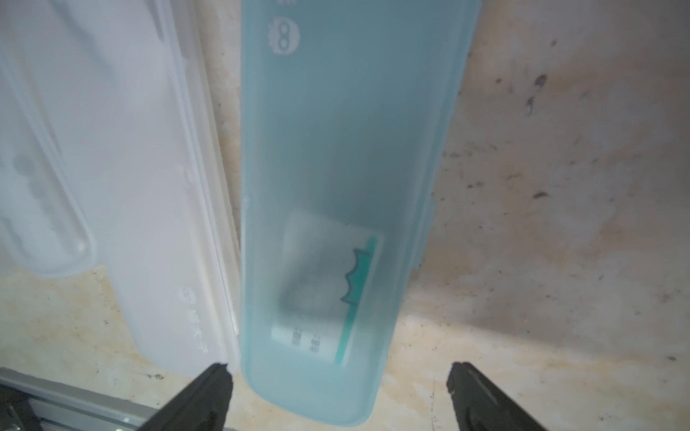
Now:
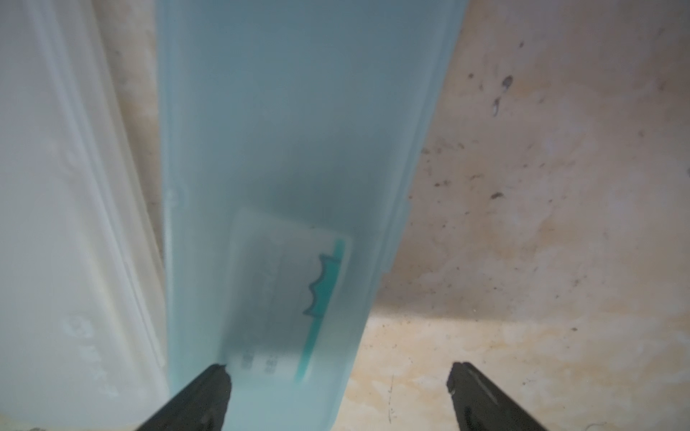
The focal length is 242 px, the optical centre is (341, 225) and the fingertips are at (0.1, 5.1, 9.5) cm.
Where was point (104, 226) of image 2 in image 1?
[205, 223]
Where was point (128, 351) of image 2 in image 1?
[215, 317]
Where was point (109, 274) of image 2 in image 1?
[206, 258]
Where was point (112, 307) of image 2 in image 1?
[207, 283]
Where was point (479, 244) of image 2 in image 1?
[523, 247]
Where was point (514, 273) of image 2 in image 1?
[571, 280]
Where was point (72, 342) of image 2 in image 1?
[182, 306]
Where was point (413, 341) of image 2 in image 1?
[454, 345]
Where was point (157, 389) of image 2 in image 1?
[232, 351]
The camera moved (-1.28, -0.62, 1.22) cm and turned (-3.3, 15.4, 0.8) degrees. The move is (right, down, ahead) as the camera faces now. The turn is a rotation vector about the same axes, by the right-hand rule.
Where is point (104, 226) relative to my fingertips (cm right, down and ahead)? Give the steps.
Same point in image 1: (205, 223)
Lens distortion: small
Without the rotation = (205, 223) rotated by (3.3, -15.4, -0.8) degrees = (101, 210)
Parallax in y = 210 - 226 = -16 px
Pixels from centre = 210 - 225 = -15 px
Depth = (focal length * move down - pixels from centre * move ahead) / parallax = (242 * (-0.62) - (-15) * 1.22) / (-16) = (-150.04 - (-18.3)) / (-16) = -131.74 / (-16) = 8.2 cm
Right of the camera = (x - centre x) * depth / focal length = (104 - 341) * 8.2 / 242 = -8.0 cm
Down from the camera = (y - centre y) * depth / focal length = (226 - 225) * 8.2 / 242 = 0.0 cm
From the fingertips = (right, down, depth) - fingertips = (-8.0, 0.0, 8.2) - (0.1, 5.1, 9.5) = (-8.1, -5.1, -1.3) cm
Would closing now pinch that exact spot? no
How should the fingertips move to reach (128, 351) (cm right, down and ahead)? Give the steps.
Same point in image 1: (215, 317)
Lens distortion: small
Without the rotation = (215, 317) rotated by (3.3, -15.4, -0.8) degrees = (122, 321)
Parallax in y = 321 - 351 = -30 px
Pixels from centre = 321 - 225 = 96 px
Depth = (focal length * move down - pixels from centre * move ahead) / parallax = (242 * (-0.62) - 96 * 1.22) / (-30) = (-150.04 - 117.12) / (-30) = -267.16 / (-30) = 8.9 cm
Right of the camera ~ -7.9 cm
Down from the camera ~ 4.3 cm
From the fingertips = (right, down, depth) - fingertips = (-7.9, 4.3, 8.9) - (0.1, 5.1, 9.5) = (-8.0, -0.8, -0.6) cm
Would closing now pinch that exact spot? no
